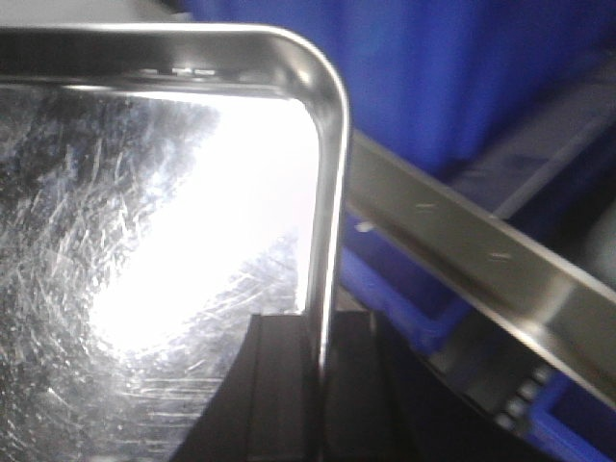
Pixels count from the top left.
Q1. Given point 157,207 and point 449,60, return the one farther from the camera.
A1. point 449,60

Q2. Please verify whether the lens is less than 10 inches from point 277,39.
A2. yes

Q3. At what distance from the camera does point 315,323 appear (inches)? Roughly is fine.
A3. 4 inches

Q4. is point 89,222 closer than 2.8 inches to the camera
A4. no

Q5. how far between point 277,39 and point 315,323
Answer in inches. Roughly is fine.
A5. 3 inches

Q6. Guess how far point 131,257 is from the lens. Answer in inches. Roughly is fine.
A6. 6 inches

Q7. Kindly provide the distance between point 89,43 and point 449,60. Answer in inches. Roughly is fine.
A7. 7 inches

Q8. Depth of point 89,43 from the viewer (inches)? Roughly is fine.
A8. 6 inches

